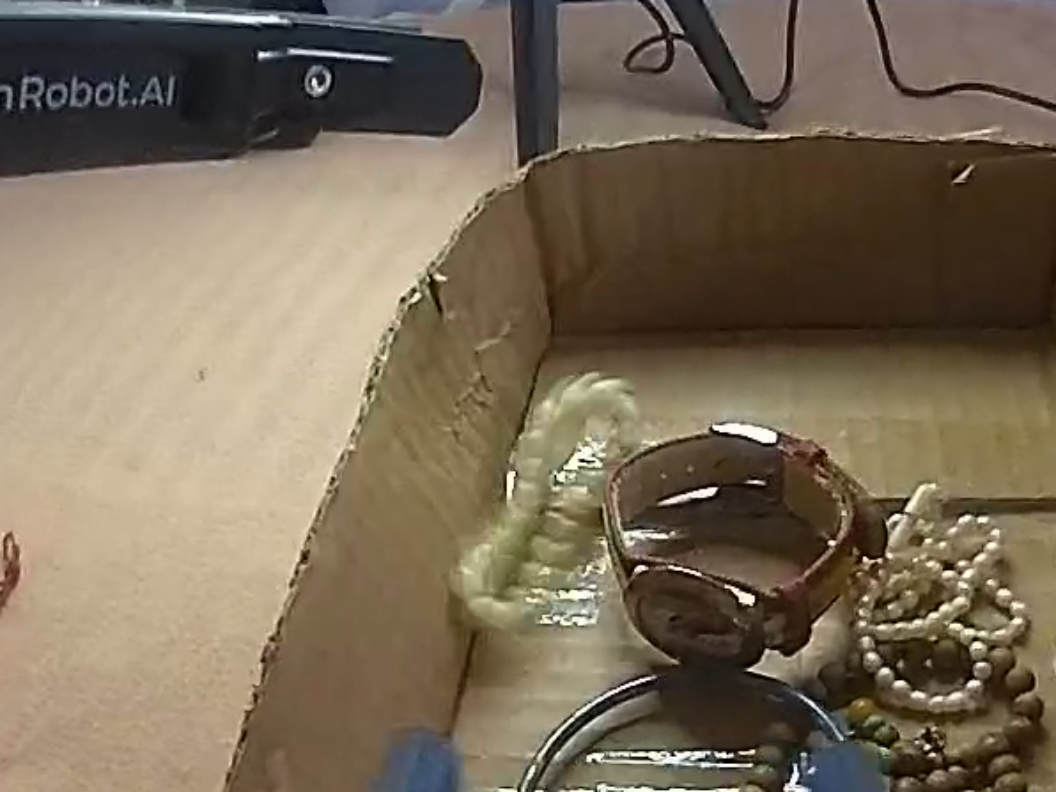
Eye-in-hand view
Toward the shallow cardboard box at <945, 309>, the brown-strap watch must move in the image in this vertical direction: up.
To reach the brown-strap watch, the shallow cardboard box at <945, 309> would have to move horizontally in the image, toward the left.
